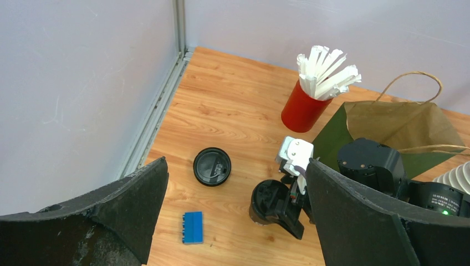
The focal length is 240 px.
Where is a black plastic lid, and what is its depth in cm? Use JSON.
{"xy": [213, 164], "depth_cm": 59.2}
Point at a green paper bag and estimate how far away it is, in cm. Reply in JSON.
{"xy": [407, 124], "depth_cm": 54.3}
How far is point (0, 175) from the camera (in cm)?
30.2
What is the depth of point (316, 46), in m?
0.612
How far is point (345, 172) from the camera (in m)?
0.299
